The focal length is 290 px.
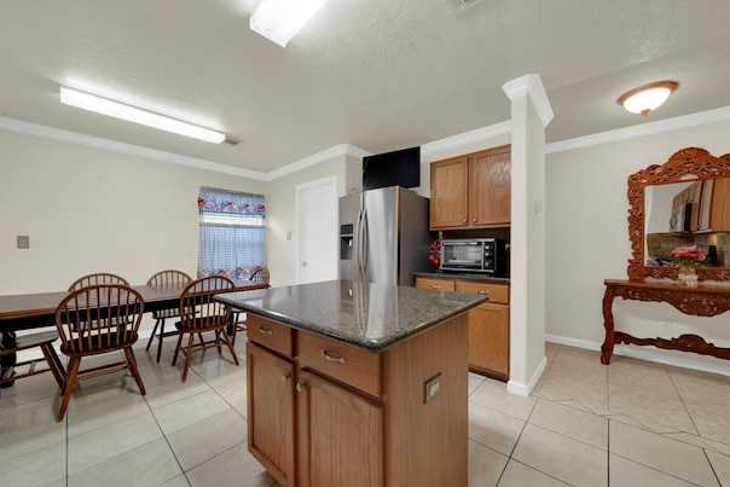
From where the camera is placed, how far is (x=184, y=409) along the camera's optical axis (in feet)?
6.83

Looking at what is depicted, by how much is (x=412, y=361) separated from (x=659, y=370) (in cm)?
316

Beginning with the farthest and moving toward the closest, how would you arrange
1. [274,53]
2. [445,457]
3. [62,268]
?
[62,268] > [274,53] > [445,457]

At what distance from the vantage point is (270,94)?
2.49 m

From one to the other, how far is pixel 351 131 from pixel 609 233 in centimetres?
305

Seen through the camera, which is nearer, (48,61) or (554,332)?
(48,61)

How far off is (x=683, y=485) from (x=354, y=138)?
3.58 metres

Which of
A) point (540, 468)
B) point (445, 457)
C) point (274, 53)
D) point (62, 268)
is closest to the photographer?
point (445, 457)

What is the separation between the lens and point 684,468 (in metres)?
1.46

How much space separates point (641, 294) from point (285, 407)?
3.23 metres

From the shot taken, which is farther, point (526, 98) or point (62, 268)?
point (62, 268)

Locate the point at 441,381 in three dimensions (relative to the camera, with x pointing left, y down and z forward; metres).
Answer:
(-0.30, 0.54, 1.12)

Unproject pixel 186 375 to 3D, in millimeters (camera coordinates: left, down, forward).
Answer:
(1569, 1163, 2550)

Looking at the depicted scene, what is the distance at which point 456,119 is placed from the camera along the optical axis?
2.86 meters

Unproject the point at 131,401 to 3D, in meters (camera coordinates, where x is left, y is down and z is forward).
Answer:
(1.75, 1.18, 2.17)

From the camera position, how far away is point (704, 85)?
2.20m

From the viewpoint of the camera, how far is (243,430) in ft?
6.00

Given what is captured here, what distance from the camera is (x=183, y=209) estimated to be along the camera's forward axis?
4.11m

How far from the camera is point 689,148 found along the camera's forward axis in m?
2.70

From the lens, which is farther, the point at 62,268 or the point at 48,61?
the point at 62,268

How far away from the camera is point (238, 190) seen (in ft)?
15.4

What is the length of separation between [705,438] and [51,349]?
4605mm

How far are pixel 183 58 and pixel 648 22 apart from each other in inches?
113
